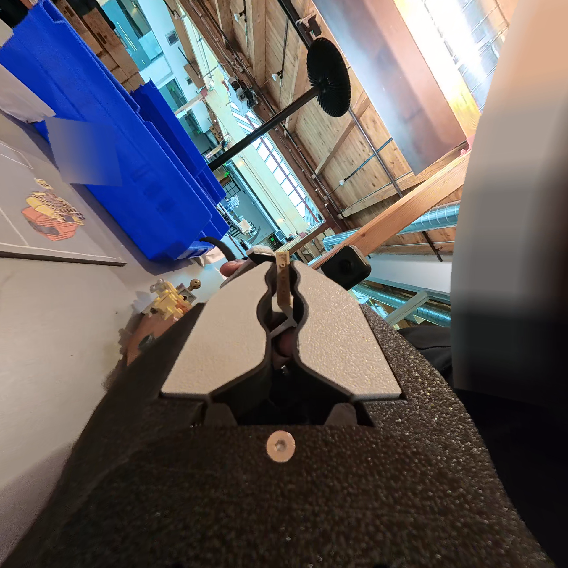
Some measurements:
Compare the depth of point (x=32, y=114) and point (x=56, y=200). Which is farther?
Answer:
point (x=32, y=114)
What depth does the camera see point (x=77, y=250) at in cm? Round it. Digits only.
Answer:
20
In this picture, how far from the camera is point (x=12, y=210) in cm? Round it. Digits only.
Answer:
17
